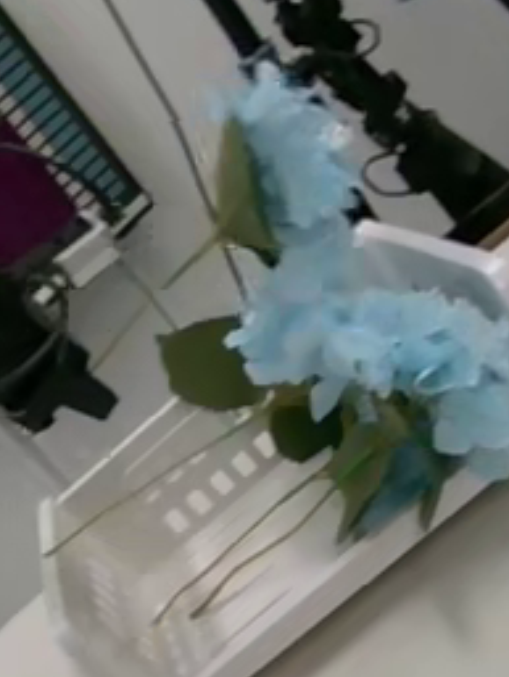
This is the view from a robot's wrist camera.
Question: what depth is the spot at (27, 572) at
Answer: approx. 256.1cm

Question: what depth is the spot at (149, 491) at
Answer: approx. 87.7cm

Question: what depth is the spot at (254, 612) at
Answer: approx. 72.6cm

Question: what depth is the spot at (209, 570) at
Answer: approx. 82.2cm

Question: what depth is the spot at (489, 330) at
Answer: approx. 64.0cm

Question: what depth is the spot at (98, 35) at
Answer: approx. 239.2cm

